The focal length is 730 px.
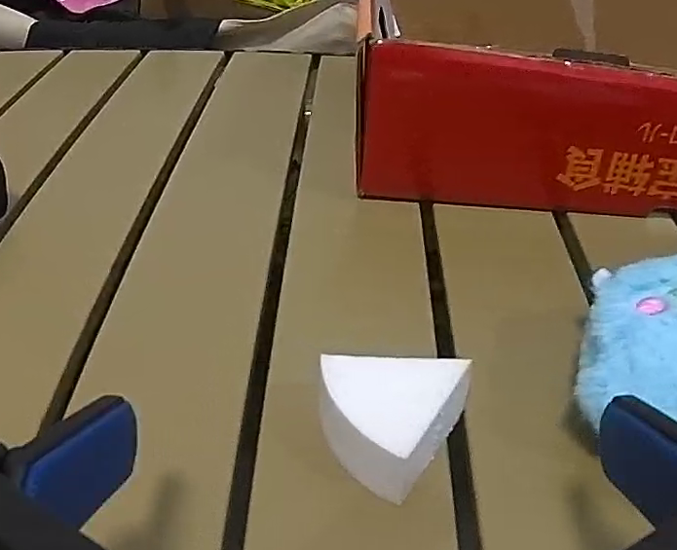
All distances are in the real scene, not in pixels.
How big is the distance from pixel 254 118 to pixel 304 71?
0.08m

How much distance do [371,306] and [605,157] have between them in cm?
12.6

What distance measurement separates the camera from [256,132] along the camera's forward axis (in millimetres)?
374

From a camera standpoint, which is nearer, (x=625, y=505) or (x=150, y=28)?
(x=625, y=505)

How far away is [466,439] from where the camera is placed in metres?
0.21

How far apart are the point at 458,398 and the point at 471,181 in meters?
0.13

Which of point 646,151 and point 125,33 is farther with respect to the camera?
point 125,33

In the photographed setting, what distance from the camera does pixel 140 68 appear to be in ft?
1.47

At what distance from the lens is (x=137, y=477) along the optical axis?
0.19 metres

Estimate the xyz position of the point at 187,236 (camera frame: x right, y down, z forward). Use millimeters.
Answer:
(-61, -15, 290)

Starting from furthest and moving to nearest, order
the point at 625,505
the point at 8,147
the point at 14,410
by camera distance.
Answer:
1. the point at 8,147
2. the point at 14,410
3. the point at 625,505

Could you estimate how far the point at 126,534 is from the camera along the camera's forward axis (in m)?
0.17

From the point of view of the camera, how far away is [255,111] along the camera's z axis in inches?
15.63

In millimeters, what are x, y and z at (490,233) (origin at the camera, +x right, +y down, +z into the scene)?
(63, -17, 300)

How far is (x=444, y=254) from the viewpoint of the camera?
11.25 inches

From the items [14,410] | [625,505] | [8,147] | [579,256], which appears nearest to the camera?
[625,505]

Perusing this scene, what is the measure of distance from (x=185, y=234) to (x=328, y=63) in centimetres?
21.8

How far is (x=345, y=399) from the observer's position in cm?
19.1

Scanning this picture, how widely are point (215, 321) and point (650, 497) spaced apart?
168 millimetres

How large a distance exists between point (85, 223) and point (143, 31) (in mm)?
280

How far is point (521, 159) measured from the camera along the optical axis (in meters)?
0.30

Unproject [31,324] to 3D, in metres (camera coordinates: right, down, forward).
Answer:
(-0.107, 0.018, 0.239)

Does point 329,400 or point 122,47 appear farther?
point 122,47
